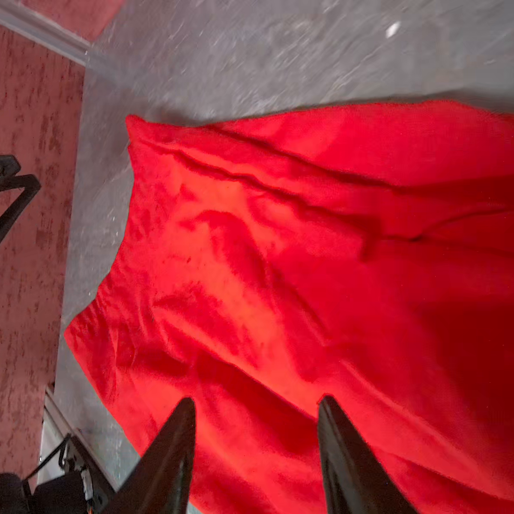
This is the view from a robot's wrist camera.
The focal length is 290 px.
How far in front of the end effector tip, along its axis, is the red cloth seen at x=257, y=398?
84mm
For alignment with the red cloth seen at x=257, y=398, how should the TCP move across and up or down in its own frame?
right: 6mm; down: 103mm
